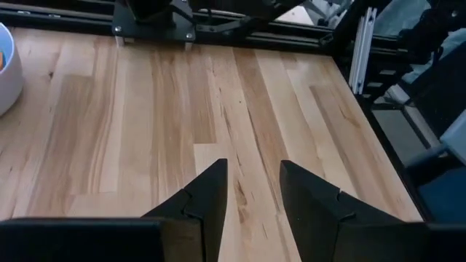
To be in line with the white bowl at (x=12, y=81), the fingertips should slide 256 mm left.
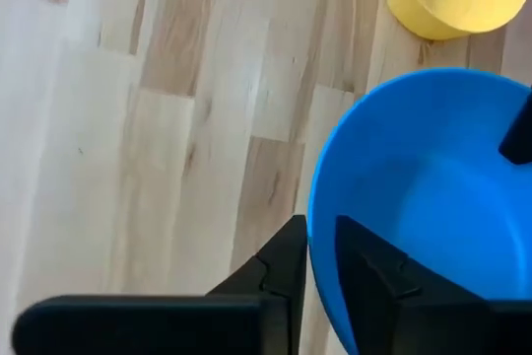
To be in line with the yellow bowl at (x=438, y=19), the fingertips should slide 95 mm right.
